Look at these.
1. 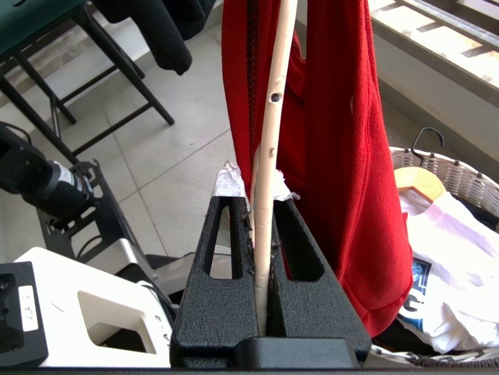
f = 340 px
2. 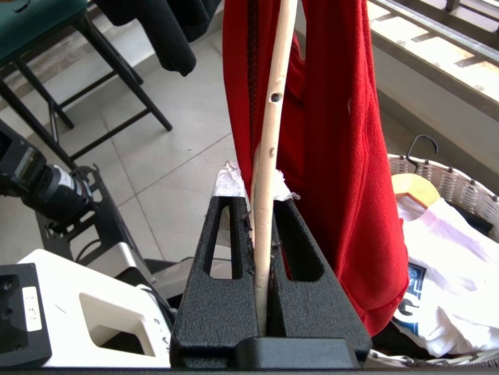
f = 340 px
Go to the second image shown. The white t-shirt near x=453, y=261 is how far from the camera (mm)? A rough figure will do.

526mm

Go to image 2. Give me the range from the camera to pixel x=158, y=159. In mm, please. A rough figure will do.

1284mm

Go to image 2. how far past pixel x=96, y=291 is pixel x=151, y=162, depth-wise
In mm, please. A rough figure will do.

928mm

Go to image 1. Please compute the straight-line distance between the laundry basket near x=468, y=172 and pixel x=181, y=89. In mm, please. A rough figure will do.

1120mm

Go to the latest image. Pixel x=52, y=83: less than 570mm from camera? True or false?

false

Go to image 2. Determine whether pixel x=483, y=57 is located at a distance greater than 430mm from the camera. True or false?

true

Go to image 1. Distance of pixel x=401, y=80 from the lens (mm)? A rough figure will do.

967mm

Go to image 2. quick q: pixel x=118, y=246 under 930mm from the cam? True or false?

true

